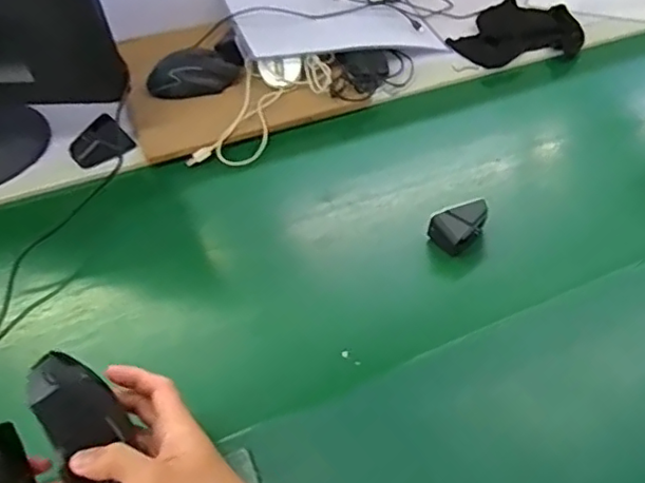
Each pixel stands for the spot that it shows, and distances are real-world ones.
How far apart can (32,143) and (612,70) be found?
0.828 m

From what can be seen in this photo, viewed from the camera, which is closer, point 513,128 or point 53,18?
point 53,18

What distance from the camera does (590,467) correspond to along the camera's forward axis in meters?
0.596

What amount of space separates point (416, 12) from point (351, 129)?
28.6 cm

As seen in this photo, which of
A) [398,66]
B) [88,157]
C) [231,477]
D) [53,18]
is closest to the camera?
[231,477]

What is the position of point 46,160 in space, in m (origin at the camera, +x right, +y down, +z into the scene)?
(-0.326, -0.097, 0.814)

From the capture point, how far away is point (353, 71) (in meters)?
0.845

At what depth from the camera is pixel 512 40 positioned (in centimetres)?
88.9

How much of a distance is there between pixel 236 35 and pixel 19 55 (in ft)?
0.896

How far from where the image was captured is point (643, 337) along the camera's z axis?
59.8 cm

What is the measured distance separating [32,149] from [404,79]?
48.9 cm

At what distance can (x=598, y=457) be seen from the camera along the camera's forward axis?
596mm

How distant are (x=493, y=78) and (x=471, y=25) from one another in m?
0.160

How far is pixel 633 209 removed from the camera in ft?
2.233

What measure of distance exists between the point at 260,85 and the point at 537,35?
0.429 metres

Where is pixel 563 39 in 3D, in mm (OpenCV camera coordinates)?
(380, -319, 884)

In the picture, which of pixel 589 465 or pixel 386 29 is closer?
pixel 589 465

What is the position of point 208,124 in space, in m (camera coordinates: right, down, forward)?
(-0.138, -0.150, 0.814)

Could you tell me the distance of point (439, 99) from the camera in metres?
0.842

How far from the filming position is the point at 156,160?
0.799 m

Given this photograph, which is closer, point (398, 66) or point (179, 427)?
point (179, 427)

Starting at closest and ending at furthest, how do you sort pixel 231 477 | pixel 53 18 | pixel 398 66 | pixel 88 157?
pixel 231 477 → pixel 53 18 → pixel 88 157 → pixel 398 66

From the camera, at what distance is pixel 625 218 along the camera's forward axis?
2.218 ft
